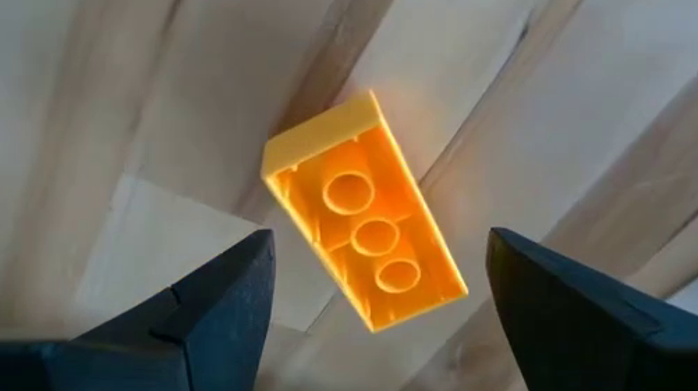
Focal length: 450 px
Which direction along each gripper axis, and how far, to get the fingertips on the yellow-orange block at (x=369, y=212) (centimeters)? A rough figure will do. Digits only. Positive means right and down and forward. [0, 0, 1]
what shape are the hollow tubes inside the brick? They're round, like short open cylinders.
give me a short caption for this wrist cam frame Toy brick between gripper fingers
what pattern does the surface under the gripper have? wood grain planks
